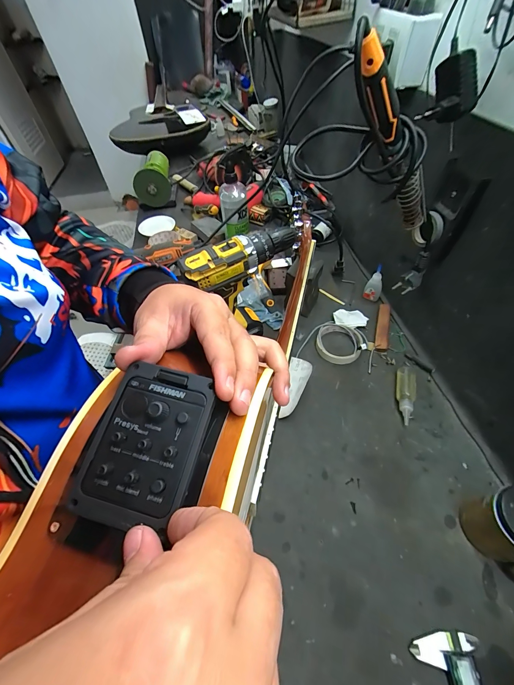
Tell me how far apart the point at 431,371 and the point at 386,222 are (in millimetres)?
301

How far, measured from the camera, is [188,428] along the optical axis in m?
0.150

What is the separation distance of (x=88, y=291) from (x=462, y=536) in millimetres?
530

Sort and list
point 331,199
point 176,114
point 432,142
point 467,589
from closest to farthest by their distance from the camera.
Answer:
1. point 467,589
2. point 432,142
3. point 331,199
4. point 176,114

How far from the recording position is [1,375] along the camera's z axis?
0.168 m

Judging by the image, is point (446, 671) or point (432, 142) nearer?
point (446, 671)

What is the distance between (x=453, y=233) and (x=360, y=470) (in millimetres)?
365

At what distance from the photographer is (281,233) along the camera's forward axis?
1.481 feet

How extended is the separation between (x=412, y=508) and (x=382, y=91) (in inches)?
19.32

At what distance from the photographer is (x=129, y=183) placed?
219.4 centimetres

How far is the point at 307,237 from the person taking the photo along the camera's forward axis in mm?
543

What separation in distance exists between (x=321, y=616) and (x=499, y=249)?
0.487 m

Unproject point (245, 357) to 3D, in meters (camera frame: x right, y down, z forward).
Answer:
(-0.007, 0.010, 0.175)

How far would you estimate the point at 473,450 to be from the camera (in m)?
0.420

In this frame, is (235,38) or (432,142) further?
(235,38)

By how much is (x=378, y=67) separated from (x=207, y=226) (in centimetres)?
56.9

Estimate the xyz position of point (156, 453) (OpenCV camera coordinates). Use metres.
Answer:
(-0.052, 0.057, 0.145)

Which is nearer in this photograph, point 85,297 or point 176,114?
point 85,297

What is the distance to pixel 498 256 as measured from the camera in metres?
0.351

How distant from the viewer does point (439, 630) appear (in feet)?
1.010

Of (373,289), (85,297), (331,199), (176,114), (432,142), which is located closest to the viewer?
(85,297)

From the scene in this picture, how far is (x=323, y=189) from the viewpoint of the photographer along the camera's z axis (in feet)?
2.500

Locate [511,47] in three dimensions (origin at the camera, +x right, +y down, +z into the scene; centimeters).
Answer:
(24.7, -28.6, 27.4)
